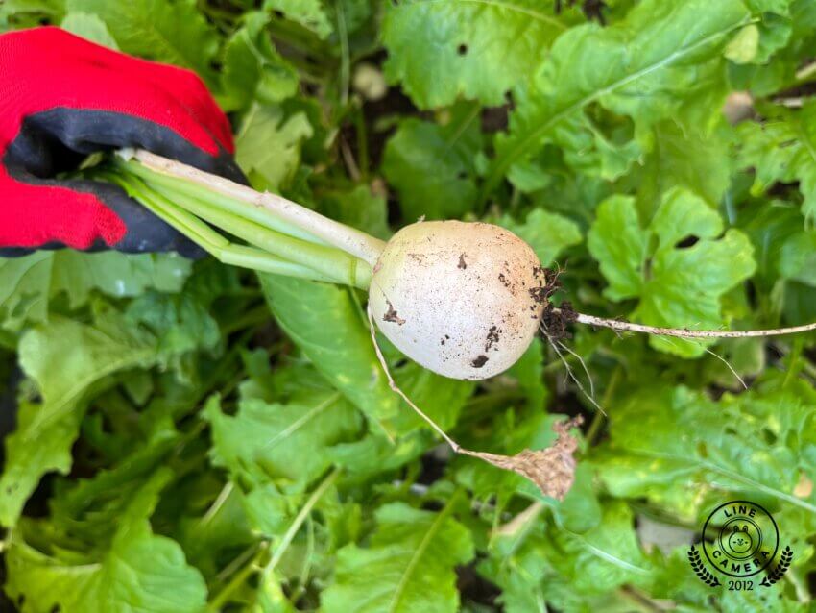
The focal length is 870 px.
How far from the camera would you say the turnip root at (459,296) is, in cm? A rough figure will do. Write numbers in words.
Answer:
Thirty-five centimetres.
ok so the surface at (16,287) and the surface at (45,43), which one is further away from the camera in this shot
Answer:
The surface at (16,287).
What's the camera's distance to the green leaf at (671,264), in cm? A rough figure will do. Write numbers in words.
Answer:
Forty-four centimetres.
